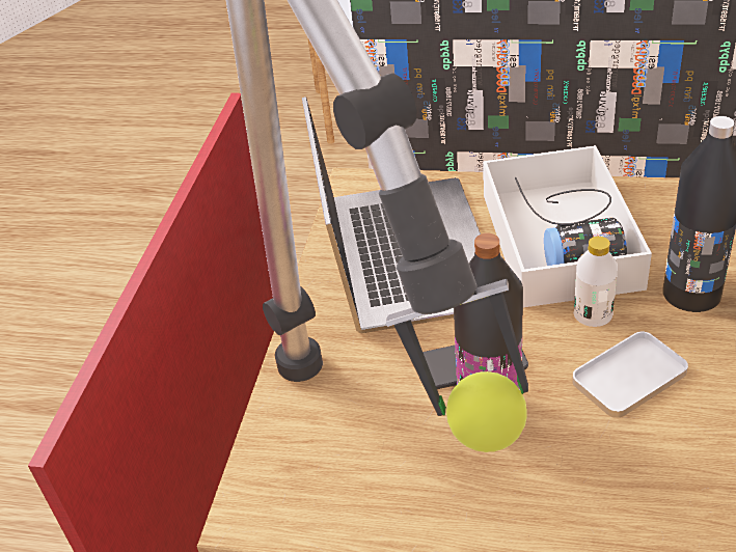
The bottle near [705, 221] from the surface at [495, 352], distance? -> Approx. 0.38 meters.
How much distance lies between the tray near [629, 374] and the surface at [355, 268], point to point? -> Approx. 0.48 meters.
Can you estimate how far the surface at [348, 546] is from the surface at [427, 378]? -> Approx. 0.36 meters.
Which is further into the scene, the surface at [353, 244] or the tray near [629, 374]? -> The surface at [353, 244].
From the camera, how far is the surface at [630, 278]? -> Approx. 1.48 meters.
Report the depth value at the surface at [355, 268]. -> Approx. 1.58 meters.
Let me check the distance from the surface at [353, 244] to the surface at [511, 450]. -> Approx. 0.50 meters.
